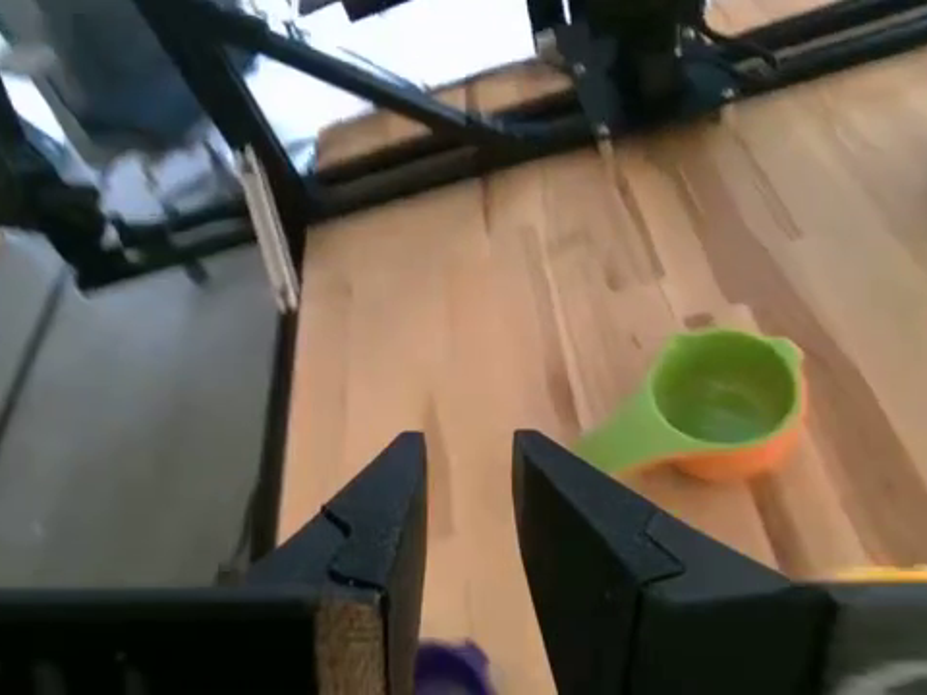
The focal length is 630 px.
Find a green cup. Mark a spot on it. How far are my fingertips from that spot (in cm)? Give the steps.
Where the fingertips would meet: pixel (475, 457), depth: about 10.9 cm
Green cup: pixel (709, 417), depth: about 38.6 cm
Forward = object depth - fingertip depth = 38.6 - 10.9 = 27.7 cm
Right of the fingertips: about 17.2 cm
Down from the fingertips: about 2.3 cm
Straight-line distance = sqrt(forward^2 + right^2 + down^2) = sqrt(27.7^2 + 17.2^2 + 2.3^2) = 32.7 cm
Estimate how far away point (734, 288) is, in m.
0.45
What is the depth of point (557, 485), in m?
0.08
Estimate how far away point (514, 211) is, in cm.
57.8
